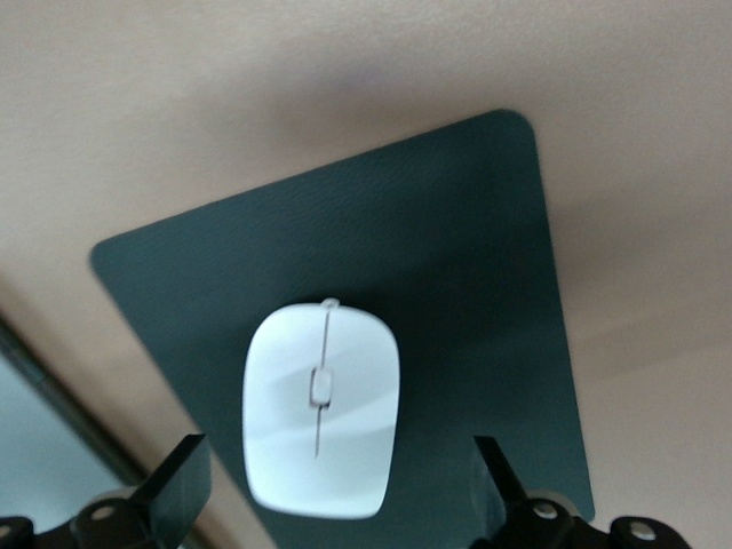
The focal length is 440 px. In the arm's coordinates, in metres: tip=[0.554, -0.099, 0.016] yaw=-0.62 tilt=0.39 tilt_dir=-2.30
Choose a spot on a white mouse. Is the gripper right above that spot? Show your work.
White mouse: pixel (323, 407)
Where the gripper would land: (343, 429)
Gap right in the image ≈ -0.008 m
Gap up in the image ≈ 0.011 m
Image right, in the arm's axes = (cos(yaw), sin(yaw)) = (cos(-0.62), sin(-0.62)) = (0.814, -0.581)
Image up, in the arm's axes = (-sin(yaw), cos(yaw)) = (0.581, 0.814)
Move = gap right * image right + gap up * image up = -0.008 * (0.814, -0.581) + 0.011 * (0.581, 0.814) = (0.000, 0.014) m
Target = tip + move = (0.554, -0.099) + (0.000, 0.014) = (0.554, -0.085) m
Length of the move = sqrt(0.000^2 + 0.014^2) = 0.014 m
Lined up (within 0.02 m)? 0.014 < 0.02, so yes
